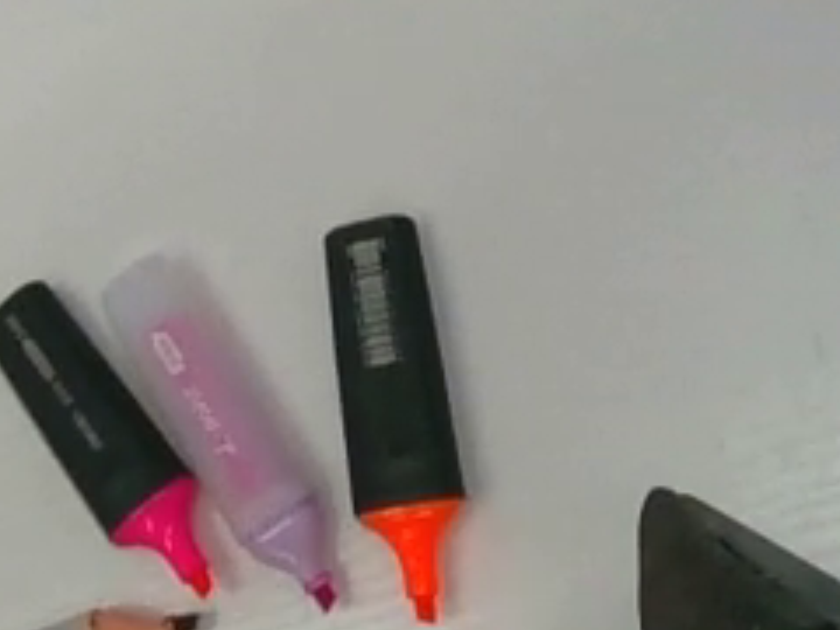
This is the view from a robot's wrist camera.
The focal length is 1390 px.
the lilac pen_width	2 cm
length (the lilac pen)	10 cm
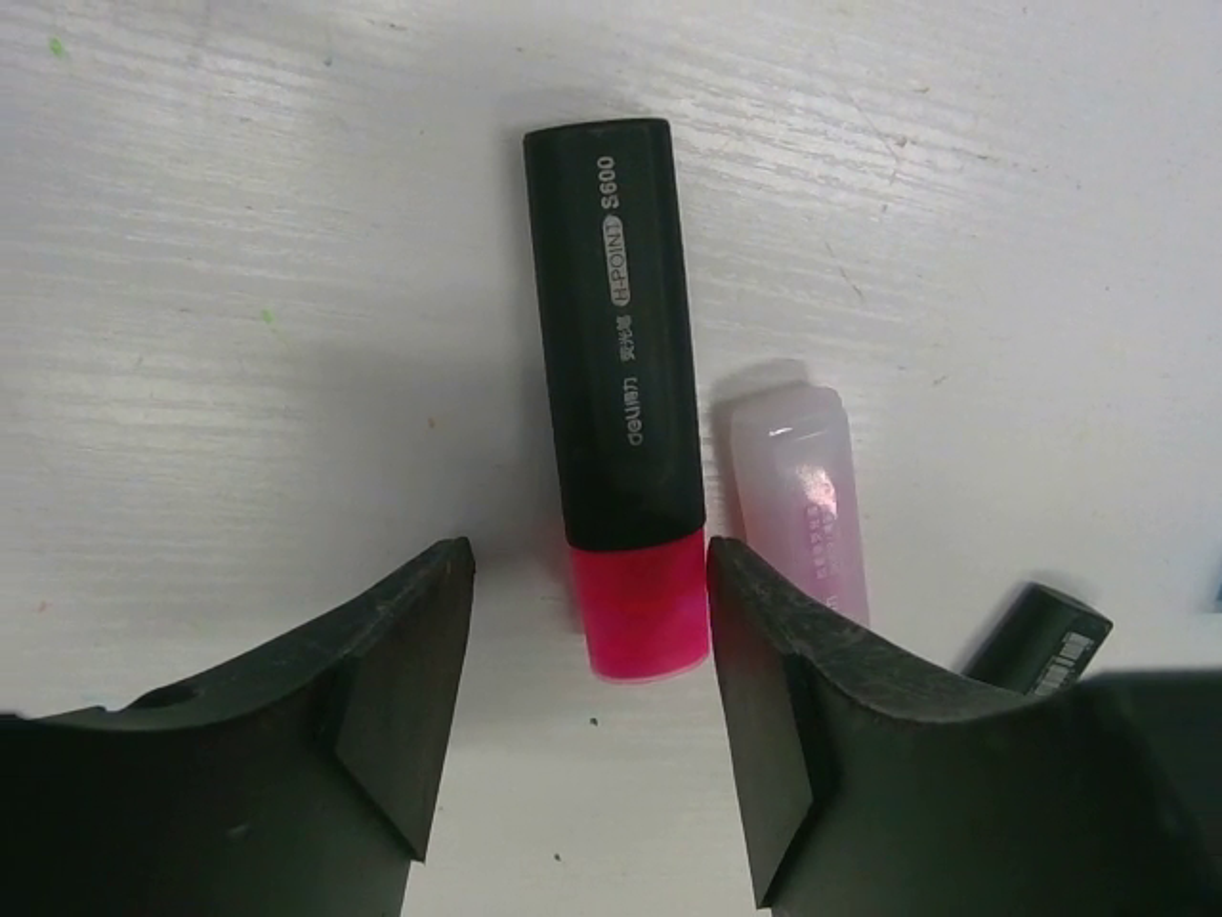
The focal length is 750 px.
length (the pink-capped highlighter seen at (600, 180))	10 cm
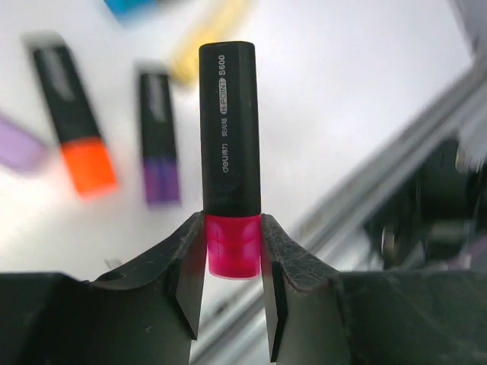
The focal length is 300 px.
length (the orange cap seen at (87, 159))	4 cm
